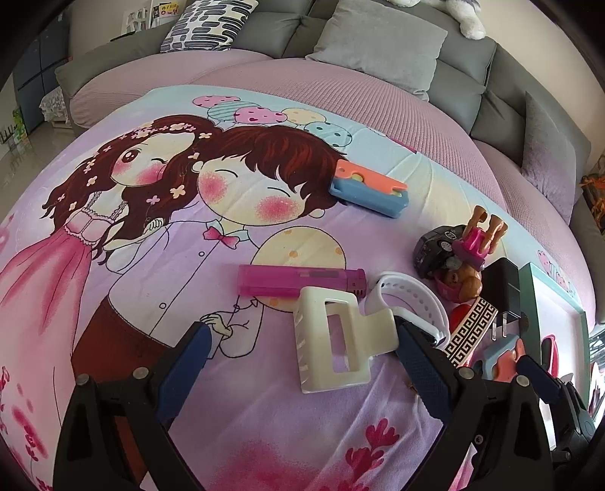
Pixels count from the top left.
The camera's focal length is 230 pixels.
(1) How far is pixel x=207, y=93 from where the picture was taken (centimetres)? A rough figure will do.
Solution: 26
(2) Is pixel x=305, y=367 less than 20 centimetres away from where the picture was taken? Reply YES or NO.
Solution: YES
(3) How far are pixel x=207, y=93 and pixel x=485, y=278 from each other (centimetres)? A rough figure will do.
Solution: 42
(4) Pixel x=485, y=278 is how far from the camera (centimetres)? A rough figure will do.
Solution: 16
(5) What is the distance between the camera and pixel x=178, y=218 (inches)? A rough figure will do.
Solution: 6
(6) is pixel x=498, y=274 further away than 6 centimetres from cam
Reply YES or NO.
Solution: YES
